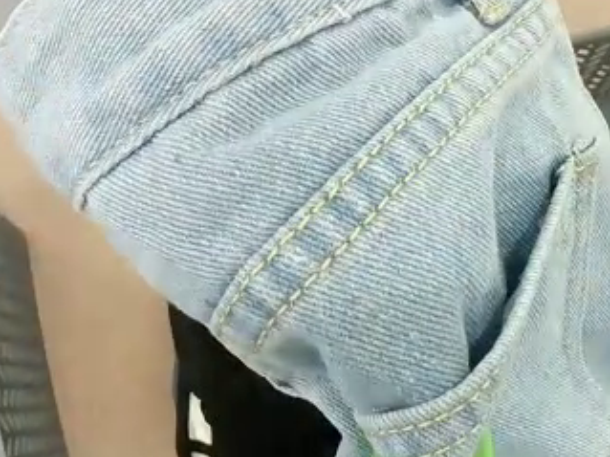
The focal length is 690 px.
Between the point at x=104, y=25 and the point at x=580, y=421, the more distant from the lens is the point at x=580, y=421.
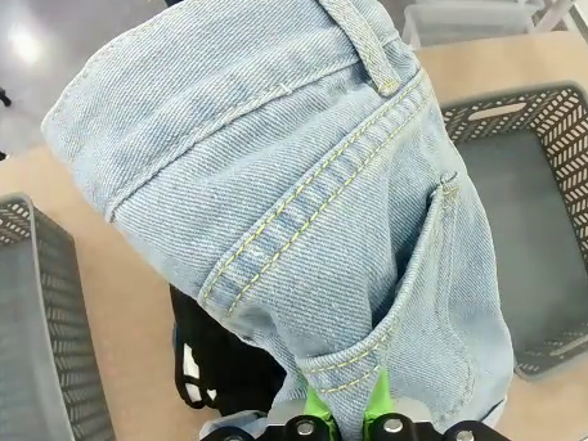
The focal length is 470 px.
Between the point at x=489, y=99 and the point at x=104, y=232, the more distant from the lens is the point at x=104, y=232.
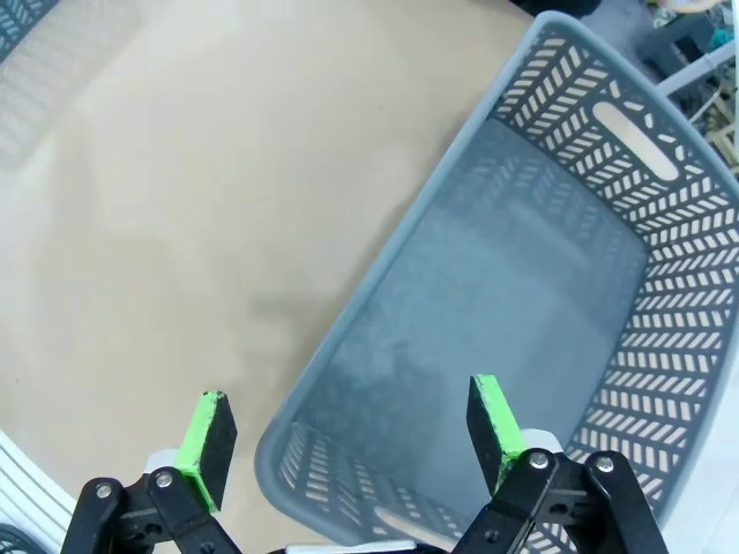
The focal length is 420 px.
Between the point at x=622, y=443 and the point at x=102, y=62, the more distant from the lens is the point at x=102, y=62.
